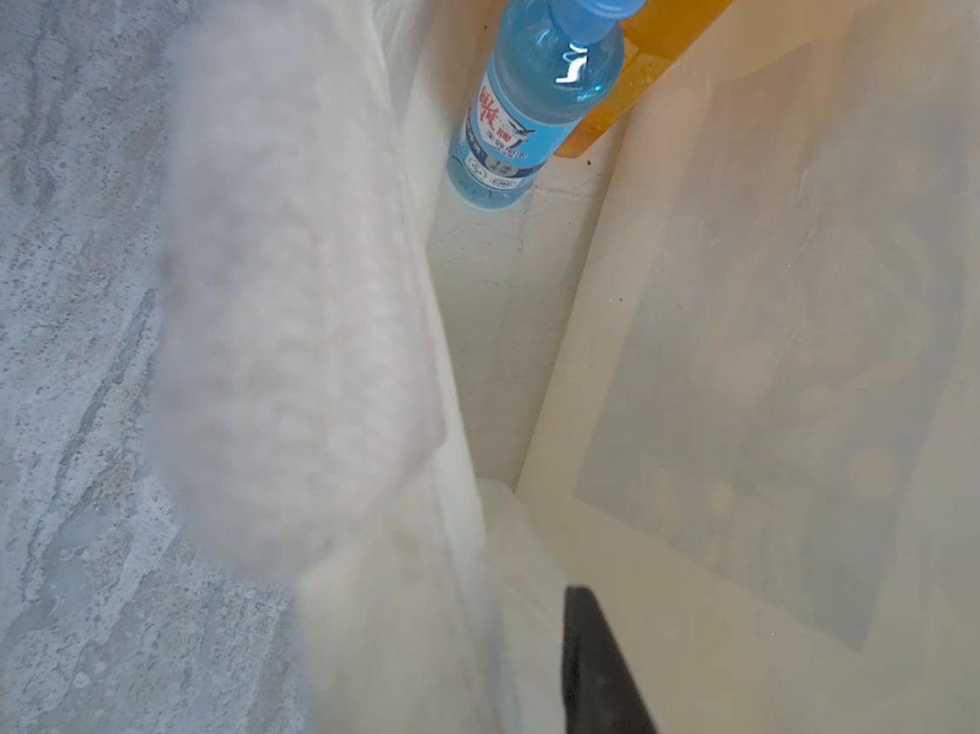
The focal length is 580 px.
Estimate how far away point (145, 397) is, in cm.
27.0
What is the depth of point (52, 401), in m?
0.260
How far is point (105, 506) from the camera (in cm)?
26.0
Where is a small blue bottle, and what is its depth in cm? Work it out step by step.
Pixel: (554, 65)
Edges: (495, 45), (609, 90)
Span in the image = √((609 − 495)² + (90 − 45)²) = 123 px
Actual span ≈ 4.6 cm
Depth = focal length × actual span ÷ span in the image = 580 × 4.6 ÷ 123 = 21.7 cm
